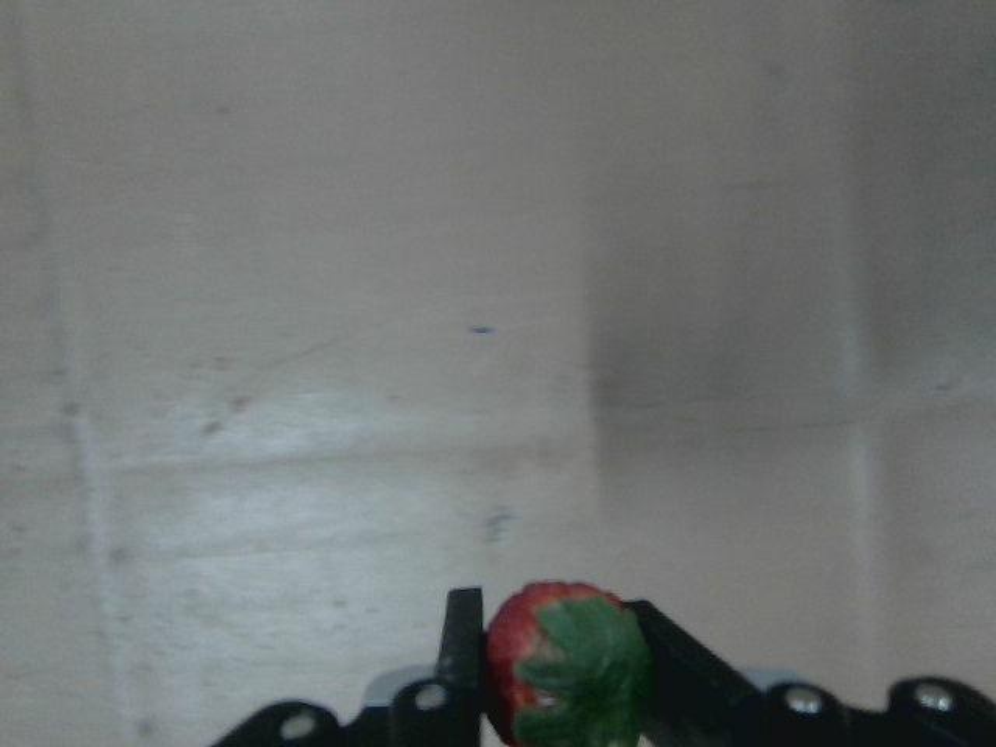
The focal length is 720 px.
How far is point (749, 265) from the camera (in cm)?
22.1
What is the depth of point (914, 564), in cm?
22.7
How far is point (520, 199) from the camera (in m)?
0.222
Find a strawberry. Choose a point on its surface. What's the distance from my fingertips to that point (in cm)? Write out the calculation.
Where the fingertips would meet: at (555, 636), depth ~ 16.0 cm
Strawberry: at (568, 654), depth ~ 12.6 cm
Ahead = object depth - fingertip depth = 12.6 - 16.0 = -3.4 cm
Right of the fingertips ~ 0.0 cm
Down from the fingertips ~ -0.9 cm
Total distance = sqrt(ahead**2 + right**2 + down**2) = sqrt((-3.4)**2 + 0.0**2 + (-0.9)**2) = 3.5 cm
